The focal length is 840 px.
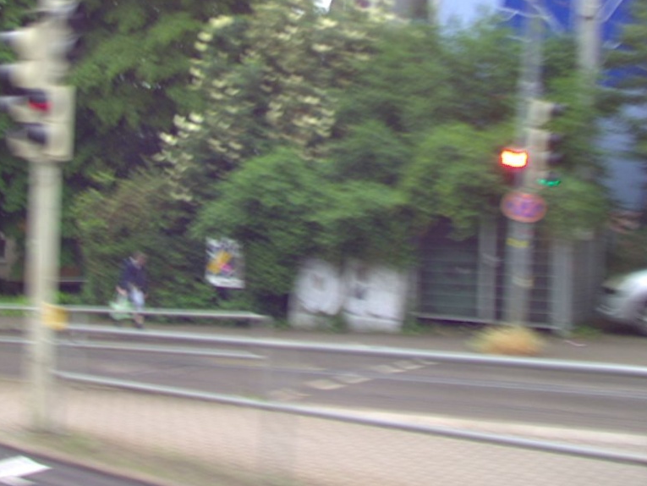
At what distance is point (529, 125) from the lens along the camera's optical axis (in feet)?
49.0

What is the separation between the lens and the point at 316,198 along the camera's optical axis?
53.8 feet

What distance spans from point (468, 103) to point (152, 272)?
7.59 metres

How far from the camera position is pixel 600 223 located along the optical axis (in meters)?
16.0

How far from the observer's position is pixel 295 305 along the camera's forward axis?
1825cm

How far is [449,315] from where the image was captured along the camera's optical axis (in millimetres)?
17068

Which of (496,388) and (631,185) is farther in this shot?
(631,185)

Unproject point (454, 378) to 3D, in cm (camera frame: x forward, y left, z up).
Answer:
(979, -144, -149)

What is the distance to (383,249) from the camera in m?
16.0

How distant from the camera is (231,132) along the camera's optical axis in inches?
737

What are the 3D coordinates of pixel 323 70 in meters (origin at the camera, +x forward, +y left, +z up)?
(18.22, 0.03, 3.56)

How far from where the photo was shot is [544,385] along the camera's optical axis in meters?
9.40

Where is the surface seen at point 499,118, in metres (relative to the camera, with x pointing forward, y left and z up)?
(16.81, -3.29, 2.31)

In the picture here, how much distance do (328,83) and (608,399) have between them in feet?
35.8

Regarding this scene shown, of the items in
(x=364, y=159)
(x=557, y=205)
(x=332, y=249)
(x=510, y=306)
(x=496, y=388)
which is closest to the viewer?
(x=496, y=388)

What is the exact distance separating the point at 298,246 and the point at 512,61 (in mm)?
5170

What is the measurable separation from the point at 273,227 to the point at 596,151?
5.97 metres

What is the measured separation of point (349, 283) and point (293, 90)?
14.5 ft

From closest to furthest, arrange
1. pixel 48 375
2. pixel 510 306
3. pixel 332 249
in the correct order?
pixel 48 375 → pixel 510 306 → pixel 332 249

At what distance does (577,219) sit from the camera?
14596 millimetres

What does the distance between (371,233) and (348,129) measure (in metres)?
2.81

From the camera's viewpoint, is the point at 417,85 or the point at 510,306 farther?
the point at 417,85

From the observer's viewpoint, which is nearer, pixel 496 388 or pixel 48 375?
pixel 496 388
